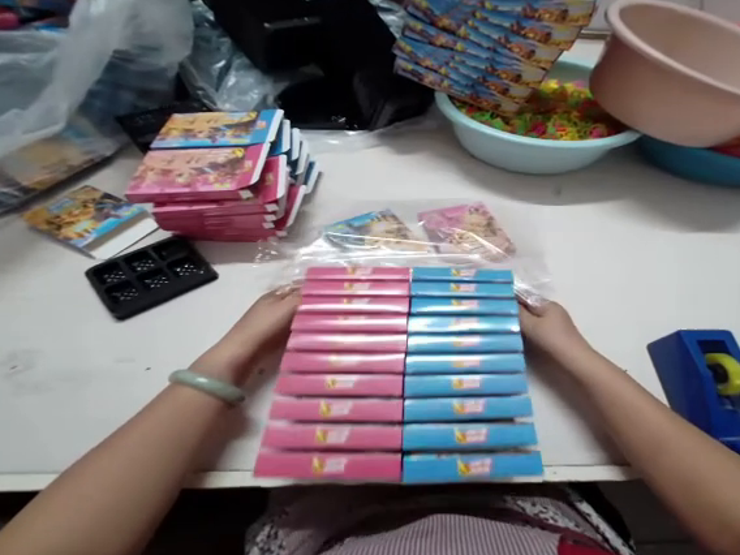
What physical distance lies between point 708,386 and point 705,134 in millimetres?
428

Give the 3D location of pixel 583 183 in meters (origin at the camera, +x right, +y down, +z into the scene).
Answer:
(0.335, -0.193, 0.587)

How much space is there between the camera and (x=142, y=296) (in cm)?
53.6

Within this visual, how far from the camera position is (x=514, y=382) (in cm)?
32.4

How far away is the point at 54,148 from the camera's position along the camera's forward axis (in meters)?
0.614

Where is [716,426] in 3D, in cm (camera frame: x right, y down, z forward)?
(31.8, 18.2, 34.8)

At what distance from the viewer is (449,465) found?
0.968 ft

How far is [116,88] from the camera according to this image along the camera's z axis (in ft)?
1.970

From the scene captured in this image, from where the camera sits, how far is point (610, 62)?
1.597 feet

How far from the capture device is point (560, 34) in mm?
418

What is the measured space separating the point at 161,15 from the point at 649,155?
0.760 metres

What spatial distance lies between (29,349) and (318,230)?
34.7cm

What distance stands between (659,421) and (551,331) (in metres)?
0.125

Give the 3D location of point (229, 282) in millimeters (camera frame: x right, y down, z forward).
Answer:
(-166, 5, 550)

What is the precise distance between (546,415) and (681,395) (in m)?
0.134

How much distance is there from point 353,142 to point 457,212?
256 millimetres

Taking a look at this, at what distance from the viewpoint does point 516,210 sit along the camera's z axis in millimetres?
573

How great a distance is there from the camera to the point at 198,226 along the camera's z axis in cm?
53.5
